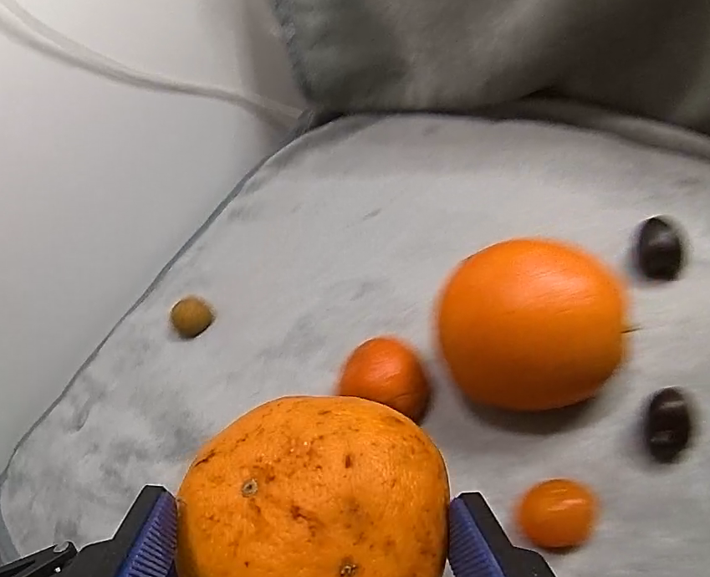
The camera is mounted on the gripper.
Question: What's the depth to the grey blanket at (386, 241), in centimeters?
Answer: It's roughly 30cm from the lens.

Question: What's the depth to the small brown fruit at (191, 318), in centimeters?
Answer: It's roughly 32cm from the lens.

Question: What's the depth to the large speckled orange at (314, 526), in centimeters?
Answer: It's roughly 10cm from the lens.

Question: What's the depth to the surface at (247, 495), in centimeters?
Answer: It's roughly 10cm from the lens.

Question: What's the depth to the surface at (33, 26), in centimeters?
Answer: It's roughly 29cm from the lens.

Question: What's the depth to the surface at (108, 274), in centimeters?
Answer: It's roughly 37cm from the lens.

